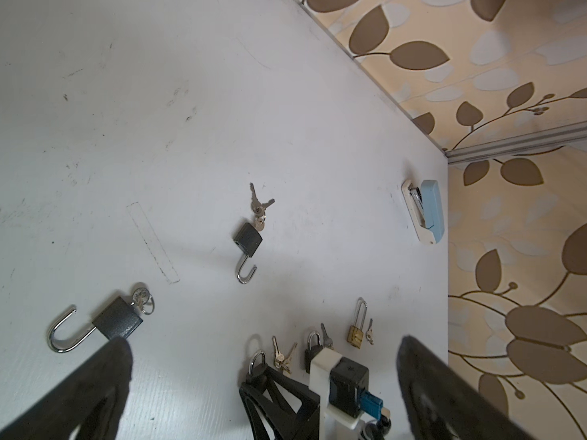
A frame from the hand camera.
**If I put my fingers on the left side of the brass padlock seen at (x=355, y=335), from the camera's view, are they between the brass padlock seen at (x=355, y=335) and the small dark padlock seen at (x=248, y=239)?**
Yes

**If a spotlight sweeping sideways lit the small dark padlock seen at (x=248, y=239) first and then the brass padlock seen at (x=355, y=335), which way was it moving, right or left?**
Right

